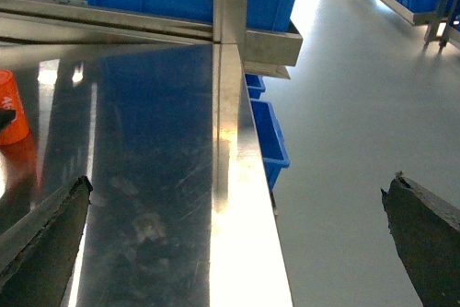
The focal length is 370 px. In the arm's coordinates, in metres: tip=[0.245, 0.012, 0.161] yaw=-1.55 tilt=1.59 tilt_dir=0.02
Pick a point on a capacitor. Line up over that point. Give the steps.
Capacitor: at (1, 107)
Spot straight below the gripper: below the image
Offset right in the image ≈ -0.246 m
Offset up in the image ≈ 0.295 m
Image right, in the arm's axes = (cos(yaw), sin(yaw)) = (cos(-1.55), sin(-1.55)) = (0.021, -1.000)
Image up, in the arm's axes = (-sin(yaw), cos(yaw)) = (1.000, 0.021)
Move = offset right * image right + offset up * image up = -0.246 * (0.021, -1.000) + 0.295 * (1.000, 0.021) = (0.290, 0.252) m
New position = tip + move = (0.245, 0.012) + (0.290, 0.252) = (0.535, 0.264) m
Length of the move = sqrt(0.290^2 + 0.252^2) = 0.384 m
Lined up before the move (within 0.02 m)? 0.384 >= 0.02, so no
